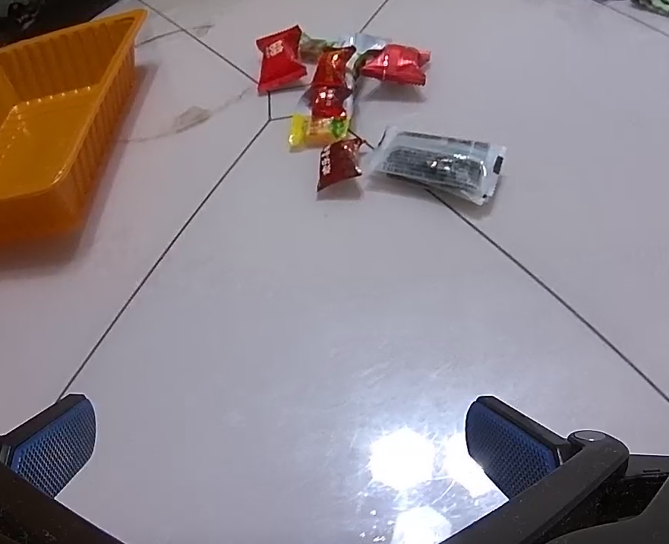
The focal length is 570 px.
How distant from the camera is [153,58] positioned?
57.6 centimetres

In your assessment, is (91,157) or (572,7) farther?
(572,7)

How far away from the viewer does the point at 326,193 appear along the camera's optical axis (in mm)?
404

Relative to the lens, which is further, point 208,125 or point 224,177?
point 208,125

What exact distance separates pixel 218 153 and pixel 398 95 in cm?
16.0

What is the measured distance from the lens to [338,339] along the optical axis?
32.8 centimetres

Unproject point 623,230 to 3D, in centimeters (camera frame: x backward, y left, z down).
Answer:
(-35.0, -19.7, -2.7)

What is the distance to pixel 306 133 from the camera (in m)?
0.43

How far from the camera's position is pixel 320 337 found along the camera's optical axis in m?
0.33

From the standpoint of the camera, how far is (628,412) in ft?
0.90

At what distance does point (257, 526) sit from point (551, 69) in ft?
1.46

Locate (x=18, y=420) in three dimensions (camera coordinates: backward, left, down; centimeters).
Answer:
(-31.5, 20.0, 9.7)

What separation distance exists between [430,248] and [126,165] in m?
0.27

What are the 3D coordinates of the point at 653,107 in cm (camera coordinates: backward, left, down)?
(-42.6, -28.2, -14.1)

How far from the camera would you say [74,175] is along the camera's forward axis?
38.8 cm

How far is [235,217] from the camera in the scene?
0.40 m

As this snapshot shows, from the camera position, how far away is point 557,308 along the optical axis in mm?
321

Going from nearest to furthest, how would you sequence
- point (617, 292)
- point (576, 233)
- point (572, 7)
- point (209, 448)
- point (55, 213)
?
1. point (209, 448)
2. point (617, 292)
3. point (576, 233)
4. point (55, 213)
5. point (572, 7)

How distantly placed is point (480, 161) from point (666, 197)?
0.15 metres

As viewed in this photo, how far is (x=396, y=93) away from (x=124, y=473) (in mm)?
365

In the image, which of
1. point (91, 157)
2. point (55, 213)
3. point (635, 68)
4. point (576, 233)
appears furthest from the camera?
point (635, 68)

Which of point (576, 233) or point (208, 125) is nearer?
point (576, 233)

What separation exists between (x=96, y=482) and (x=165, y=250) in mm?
172
